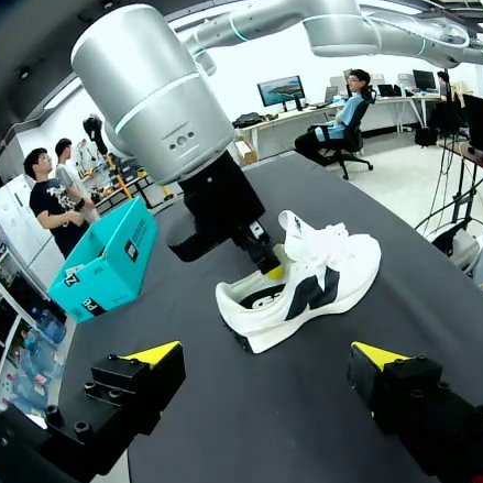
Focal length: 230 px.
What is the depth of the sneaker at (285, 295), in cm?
36.1
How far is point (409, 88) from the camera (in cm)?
258.7
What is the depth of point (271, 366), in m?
0.323
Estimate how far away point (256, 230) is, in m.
0.244
